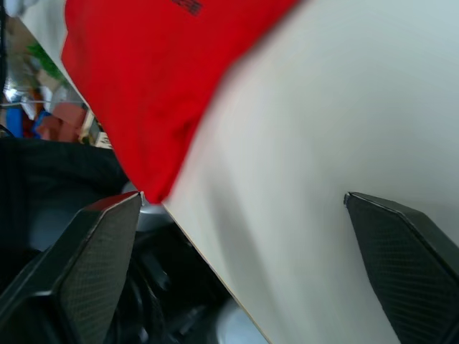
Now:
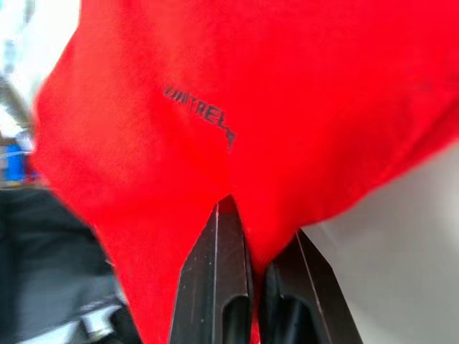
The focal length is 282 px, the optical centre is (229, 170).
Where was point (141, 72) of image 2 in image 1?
out of view
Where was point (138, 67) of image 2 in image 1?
out of view
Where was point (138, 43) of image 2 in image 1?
out of view
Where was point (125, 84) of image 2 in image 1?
out of view
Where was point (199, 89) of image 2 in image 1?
out of view
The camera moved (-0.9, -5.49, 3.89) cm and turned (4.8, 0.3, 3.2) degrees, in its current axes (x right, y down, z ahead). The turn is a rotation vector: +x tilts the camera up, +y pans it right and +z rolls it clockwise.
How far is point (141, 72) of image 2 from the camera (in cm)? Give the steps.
Same point in image 1: out of view, so can't triangulate
Depth by eye ~ 12.5 cm
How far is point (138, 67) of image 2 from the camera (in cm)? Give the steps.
Same point in image 1: out of view, so can't triangulate
Depth by eye ~ 12.7 cm
